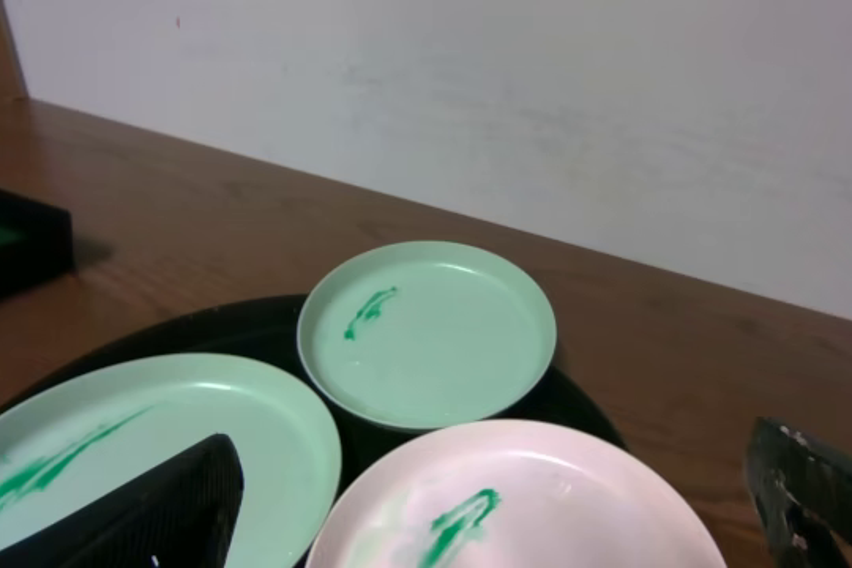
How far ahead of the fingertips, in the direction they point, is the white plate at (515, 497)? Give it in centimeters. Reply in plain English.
The gripper's remaining advance to be level with the white plate at (515, 497) is 13.4 cm.
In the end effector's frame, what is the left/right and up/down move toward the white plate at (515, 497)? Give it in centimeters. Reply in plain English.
The lateral and vertical move bringing the gripper in line with the white plate at (515, 497) is 1.9 cm to the right and 15.3 cm down.
